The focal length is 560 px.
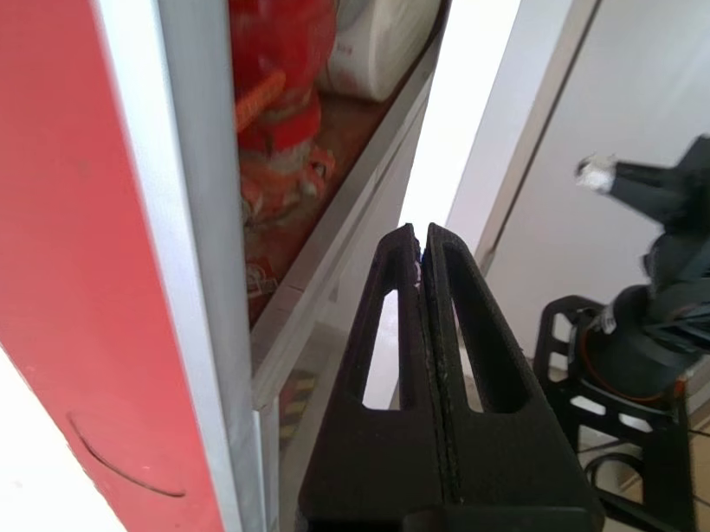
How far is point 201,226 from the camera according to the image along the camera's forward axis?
9.35 inches

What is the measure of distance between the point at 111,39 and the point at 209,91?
0.041m

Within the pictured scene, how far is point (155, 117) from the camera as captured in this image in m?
0.194

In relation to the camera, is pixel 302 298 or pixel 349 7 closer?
pixel 302 298

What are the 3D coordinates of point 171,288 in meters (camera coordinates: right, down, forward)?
(-0.083, 0.010, 0.258)

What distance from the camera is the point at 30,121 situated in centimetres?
21.5

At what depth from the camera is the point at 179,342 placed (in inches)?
11.33

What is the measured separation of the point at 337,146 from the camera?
613 millimetres

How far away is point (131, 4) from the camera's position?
167mm

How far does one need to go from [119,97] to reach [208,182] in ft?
0.164

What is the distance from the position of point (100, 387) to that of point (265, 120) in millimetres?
231

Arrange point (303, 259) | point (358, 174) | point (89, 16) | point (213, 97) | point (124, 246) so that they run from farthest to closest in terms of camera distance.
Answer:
point (358, 174) > point (303, 259) > point (124, 246) > point (213, 97) > point (89, 16)

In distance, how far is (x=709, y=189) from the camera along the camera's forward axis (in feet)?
1.036

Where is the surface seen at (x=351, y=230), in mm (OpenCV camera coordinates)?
(-3, -36, 577)

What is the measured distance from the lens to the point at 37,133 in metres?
0.219

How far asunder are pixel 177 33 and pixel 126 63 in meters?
0.019

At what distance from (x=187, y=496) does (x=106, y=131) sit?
33.9cm

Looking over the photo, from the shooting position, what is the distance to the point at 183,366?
0.995 feet

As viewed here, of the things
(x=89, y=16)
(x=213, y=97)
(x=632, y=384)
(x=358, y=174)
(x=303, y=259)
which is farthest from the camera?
(x=358, y=174)

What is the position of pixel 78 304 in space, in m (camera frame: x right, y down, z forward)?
(-0.144, 0.020, 0.297)

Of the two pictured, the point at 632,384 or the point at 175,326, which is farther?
the point at 632,384

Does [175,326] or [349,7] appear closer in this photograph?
[175,326]

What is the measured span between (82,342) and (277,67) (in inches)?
9.04
